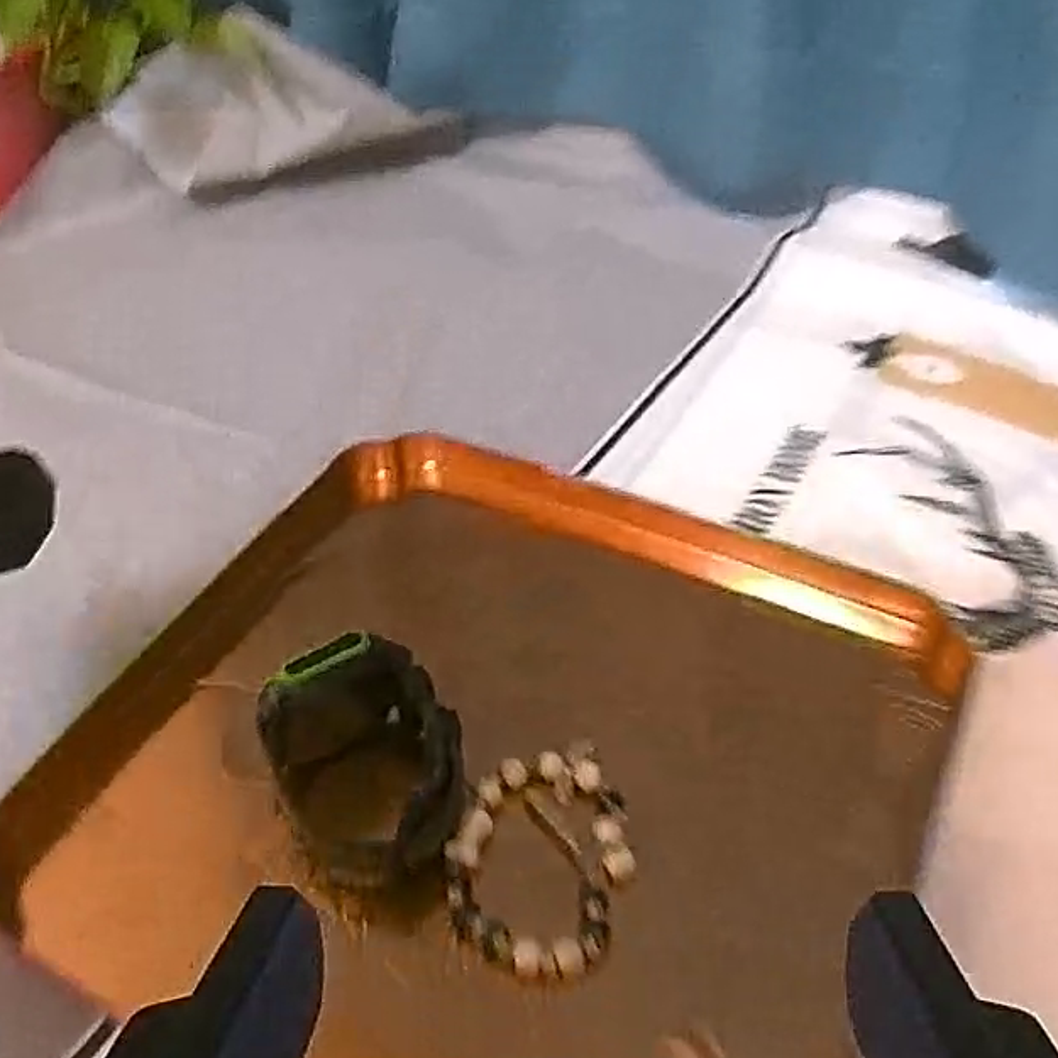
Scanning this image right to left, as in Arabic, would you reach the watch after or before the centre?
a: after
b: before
a
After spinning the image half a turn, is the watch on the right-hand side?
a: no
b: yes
b
